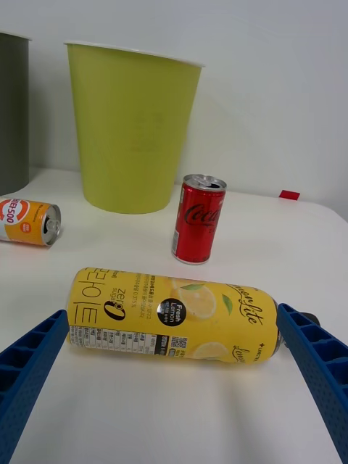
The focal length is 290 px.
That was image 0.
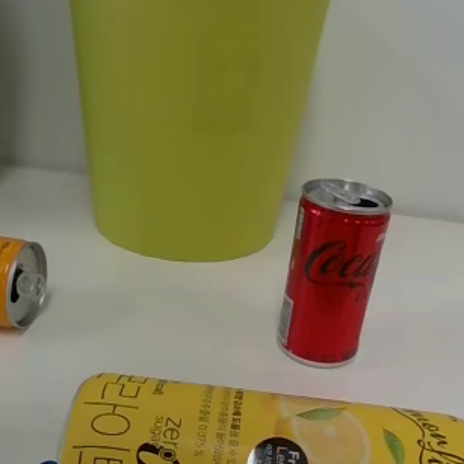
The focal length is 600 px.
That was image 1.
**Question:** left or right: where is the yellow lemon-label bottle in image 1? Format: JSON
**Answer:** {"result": "left"}

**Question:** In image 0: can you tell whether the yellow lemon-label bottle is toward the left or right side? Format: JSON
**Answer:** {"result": "left"}

